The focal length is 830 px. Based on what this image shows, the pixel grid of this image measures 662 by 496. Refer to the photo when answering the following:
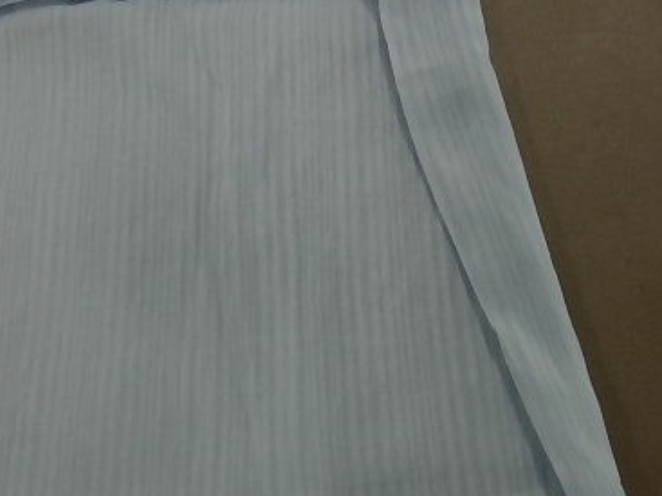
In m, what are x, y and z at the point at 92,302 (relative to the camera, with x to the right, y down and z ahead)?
(-0.095, 0.022, 0.339)

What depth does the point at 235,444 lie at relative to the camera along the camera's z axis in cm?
30.8

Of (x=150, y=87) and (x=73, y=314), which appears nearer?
(x=73, y=314)

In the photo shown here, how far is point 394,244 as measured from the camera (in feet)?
1.06

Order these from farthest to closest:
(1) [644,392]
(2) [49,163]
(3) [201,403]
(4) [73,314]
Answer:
(2) [49,163]
(4) [73,314]
(3) [201,403]
(1) [644,392]

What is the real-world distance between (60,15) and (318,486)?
0.25 metres

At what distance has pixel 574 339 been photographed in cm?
29.3

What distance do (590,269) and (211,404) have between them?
0.490 feet

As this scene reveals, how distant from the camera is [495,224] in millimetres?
311

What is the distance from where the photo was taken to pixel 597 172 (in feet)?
1.03

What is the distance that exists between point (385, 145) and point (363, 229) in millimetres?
37

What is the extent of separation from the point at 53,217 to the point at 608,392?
233 mm

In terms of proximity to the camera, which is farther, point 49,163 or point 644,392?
point 49,163

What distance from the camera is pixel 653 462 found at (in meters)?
0.28

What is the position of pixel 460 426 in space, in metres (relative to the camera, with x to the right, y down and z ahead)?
(0.046, 0.063, 0.293)

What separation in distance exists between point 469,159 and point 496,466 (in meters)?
0.12

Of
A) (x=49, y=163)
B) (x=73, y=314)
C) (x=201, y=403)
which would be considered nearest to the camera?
(x=201, y=403)

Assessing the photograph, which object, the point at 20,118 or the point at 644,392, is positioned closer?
the point at 644,392

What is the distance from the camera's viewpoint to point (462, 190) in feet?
1.04

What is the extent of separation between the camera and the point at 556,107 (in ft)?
1.07

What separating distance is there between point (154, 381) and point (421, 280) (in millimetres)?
109

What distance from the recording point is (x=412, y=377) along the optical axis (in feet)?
1.00

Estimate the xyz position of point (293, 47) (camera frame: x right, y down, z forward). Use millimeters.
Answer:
(-16, -87, 362)
